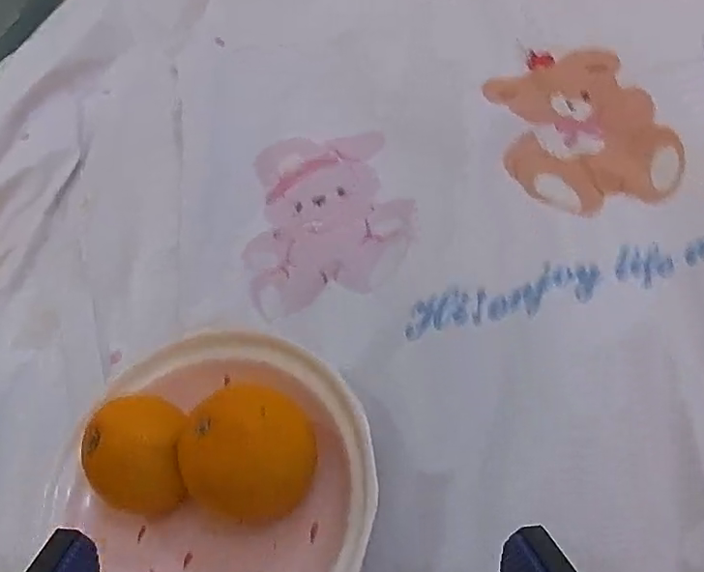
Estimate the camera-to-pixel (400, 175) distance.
352 millimetres.
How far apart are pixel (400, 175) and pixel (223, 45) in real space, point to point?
246 millimetres.
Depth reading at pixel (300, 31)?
503 millimetres.
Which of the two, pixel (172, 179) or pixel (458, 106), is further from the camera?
Pixel (172, 179).
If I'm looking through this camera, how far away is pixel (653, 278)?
252 millimetres.
